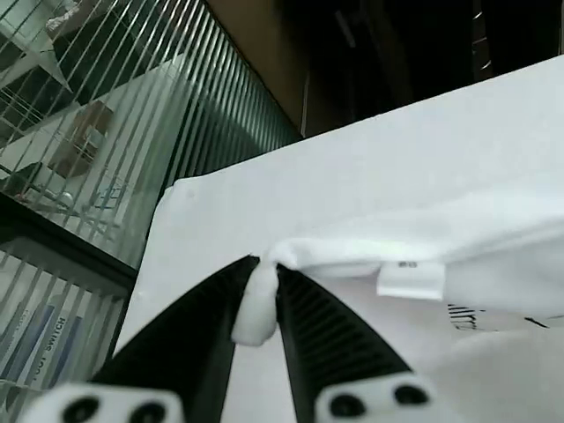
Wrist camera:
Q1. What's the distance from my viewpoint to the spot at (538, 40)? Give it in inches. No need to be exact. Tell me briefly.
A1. 40 in, roughly.

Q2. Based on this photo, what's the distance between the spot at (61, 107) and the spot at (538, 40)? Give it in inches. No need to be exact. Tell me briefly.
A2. Around 44 in.

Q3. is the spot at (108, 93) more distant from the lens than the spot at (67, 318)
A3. yep

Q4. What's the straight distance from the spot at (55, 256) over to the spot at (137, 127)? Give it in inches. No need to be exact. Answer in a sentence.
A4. I get 15 in.

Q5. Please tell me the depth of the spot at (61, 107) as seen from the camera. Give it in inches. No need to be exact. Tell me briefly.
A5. Maybe 28 in.

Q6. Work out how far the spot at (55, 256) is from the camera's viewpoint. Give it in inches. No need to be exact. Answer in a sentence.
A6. The spot at (55, 256) sits about 22 in away.

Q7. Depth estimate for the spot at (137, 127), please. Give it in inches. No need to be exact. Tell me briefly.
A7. Approximately 34 in.

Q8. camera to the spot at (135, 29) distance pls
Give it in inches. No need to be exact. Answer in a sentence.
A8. Its depth is about 37 in.

